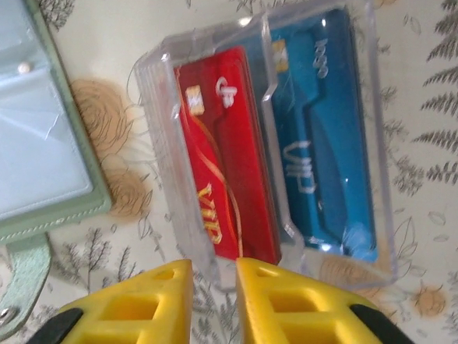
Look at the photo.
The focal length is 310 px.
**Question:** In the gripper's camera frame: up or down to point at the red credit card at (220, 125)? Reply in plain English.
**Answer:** Shift up.

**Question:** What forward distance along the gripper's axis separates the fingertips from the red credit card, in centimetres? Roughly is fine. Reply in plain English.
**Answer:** Still 4 centimetres.

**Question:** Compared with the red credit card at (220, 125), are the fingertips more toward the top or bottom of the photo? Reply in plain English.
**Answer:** The fingertips are closer to the bottom edge than the red credit card at (220, 125).

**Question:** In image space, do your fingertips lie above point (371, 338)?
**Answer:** Yes.

